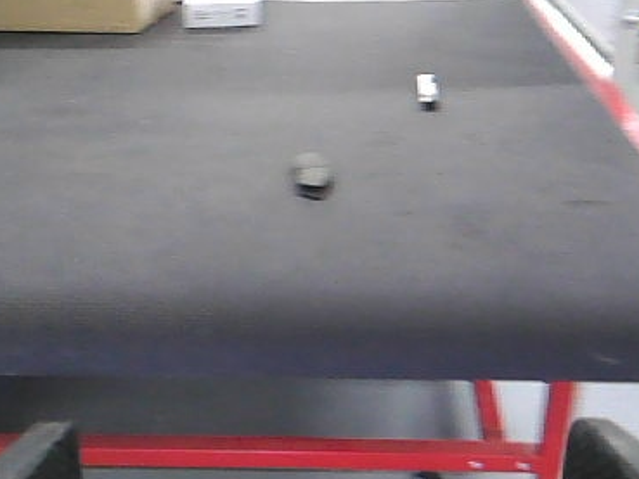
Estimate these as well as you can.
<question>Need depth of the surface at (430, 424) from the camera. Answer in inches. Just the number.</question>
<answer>67.8</answer>
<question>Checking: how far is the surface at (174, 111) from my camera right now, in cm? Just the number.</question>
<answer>117.8</answer>
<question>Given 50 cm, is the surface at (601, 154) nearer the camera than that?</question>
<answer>Nope</answer>
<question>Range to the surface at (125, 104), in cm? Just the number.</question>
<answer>120.9</answer>
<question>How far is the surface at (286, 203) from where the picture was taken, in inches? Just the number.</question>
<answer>34.5</answer>
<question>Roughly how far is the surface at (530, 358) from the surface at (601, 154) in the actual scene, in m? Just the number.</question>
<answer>0.366</answer>
